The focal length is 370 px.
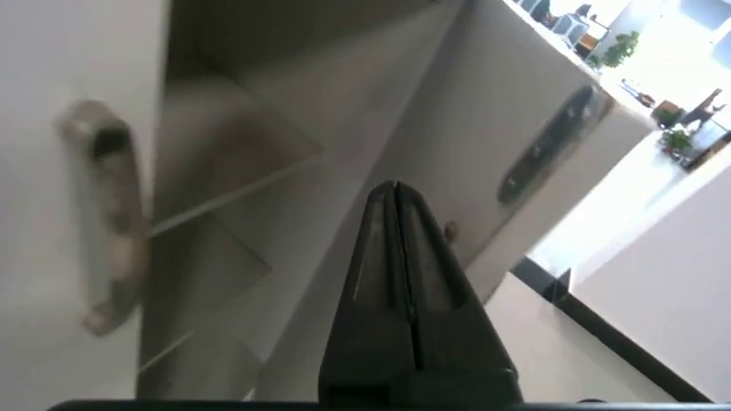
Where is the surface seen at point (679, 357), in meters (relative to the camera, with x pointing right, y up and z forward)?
(0.882, -0.412, 1.036)

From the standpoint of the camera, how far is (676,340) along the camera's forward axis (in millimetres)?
1029

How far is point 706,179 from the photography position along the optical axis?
92.6 centimetres

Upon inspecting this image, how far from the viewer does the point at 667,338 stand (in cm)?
104.0

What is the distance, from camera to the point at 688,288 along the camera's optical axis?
0.985 meters

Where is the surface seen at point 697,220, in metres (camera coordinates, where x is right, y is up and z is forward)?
(0.849, -0.024, 0.941)

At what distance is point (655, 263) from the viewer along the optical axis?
1015 mm

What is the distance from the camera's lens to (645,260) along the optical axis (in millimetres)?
1026

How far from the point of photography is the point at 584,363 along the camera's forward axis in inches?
42.19

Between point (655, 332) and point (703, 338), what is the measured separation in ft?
0.336

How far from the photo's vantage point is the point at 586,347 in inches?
43.43

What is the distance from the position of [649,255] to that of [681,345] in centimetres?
27.0

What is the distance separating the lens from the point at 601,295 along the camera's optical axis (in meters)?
1.113

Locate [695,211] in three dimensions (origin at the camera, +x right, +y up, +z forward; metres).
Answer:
(0.842, 0.000, 0.940)

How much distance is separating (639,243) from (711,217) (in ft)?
0.542
